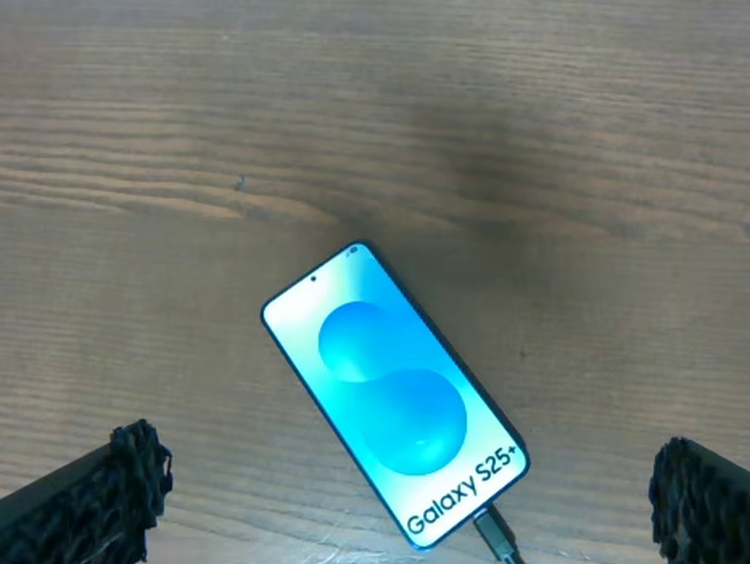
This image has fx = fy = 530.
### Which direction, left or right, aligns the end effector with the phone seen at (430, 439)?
Right.

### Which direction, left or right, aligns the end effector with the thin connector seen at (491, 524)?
Right.

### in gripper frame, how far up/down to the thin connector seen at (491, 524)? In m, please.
0.152 metres down.

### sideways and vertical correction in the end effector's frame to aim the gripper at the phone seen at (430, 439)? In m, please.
0.012 metres right, 0.117 metres down.

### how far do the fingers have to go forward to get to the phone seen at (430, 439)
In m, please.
0.135 metres.

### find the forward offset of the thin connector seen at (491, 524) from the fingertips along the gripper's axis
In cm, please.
11.2 centimetres.

